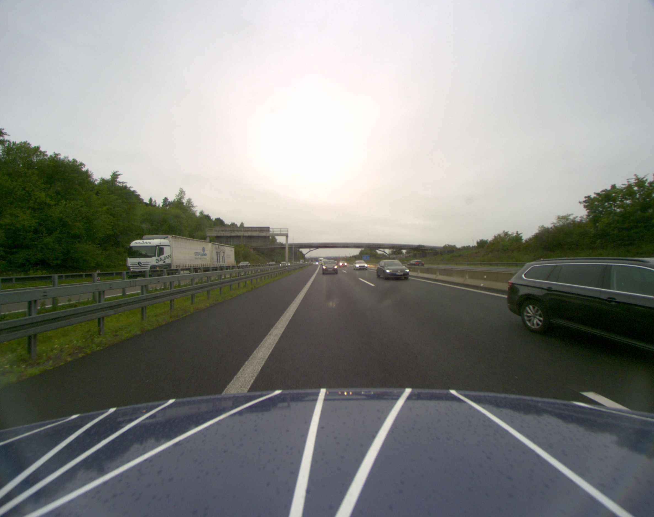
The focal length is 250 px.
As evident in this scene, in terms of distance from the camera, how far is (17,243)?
79.0 ft

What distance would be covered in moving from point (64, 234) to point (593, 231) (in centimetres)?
5813

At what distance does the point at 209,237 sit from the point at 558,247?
58.0 meters

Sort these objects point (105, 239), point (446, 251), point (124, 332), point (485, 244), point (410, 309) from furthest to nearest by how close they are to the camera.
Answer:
point (446, 251)
point (485, 244)
point (105, 239)
point (410, 309)
point (124, 332)

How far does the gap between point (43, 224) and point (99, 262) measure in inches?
246

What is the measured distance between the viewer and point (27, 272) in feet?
69.9

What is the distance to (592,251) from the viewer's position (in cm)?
3102

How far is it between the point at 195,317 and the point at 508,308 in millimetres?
8402

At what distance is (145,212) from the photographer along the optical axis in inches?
1649

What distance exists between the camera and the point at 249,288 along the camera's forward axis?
53.4 ft

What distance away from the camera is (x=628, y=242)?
2741cm

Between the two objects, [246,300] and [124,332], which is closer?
[124,332]

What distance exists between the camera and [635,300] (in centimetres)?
419

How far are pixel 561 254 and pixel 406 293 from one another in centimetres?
3612

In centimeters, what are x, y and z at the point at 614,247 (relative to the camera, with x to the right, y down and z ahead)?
(3242, -119, 2897)

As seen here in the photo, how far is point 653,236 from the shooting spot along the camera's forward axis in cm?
2590

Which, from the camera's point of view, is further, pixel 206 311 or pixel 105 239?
pixel 105 239

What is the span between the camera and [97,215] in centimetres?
2884

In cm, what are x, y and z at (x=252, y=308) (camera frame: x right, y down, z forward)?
(-271, 182, 904)

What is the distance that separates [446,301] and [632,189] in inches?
1375

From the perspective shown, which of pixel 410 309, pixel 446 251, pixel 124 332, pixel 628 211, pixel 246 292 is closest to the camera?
pixel 124 332

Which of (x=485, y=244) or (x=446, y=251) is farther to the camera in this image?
(x=446, y=251)

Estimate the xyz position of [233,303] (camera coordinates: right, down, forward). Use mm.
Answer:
(-3873, 1855, 10280)
